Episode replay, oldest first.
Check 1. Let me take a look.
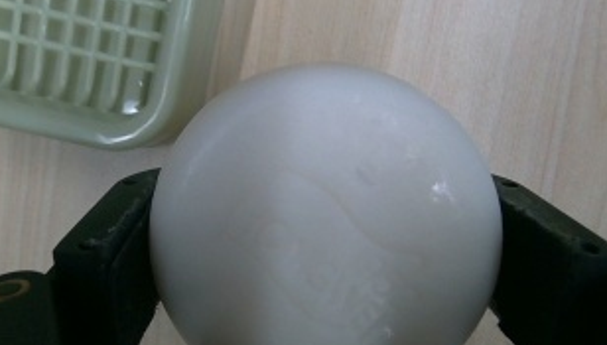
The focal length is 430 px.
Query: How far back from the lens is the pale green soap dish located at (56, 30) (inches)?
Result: 5.1
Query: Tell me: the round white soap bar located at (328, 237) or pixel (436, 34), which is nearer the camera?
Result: round white soap bar located at (328, 237)
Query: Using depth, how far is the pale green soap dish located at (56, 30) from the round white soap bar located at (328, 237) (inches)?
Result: 4.6
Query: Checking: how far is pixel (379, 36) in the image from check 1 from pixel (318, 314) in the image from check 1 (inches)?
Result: 4.3
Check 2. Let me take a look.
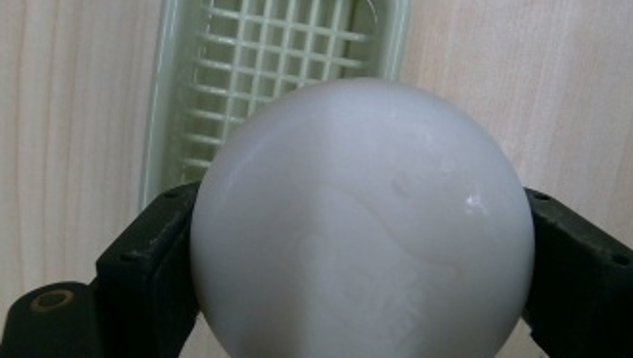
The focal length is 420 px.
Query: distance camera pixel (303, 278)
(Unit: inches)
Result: 2.8
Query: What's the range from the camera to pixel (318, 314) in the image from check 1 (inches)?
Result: 2.8
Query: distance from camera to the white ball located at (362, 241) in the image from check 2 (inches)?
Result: 2.7
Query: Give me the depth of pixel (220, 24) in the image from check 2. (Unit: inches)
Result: 6.3
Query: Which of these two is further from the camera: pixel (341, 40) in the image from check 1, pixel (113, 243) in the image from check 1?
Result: pixel (341, 40) in the image from check 1
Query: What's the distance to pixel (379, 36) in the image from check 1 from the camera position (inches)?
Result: 5.9
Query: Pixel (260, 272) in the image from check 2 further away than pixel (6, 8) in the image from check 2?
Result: nope
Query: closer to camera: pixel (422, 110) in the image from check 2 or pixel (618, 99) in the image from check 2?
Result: pixel (422, 110) in the image from check 2
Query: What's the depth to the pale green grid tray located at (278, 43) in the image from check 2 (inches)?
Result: 6.3
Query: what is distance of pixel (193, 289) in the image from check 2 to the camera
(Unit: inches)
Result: 3.2
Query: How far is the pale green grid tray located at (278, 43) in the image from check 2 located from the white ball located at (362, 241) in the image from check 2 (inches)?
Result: 4.4
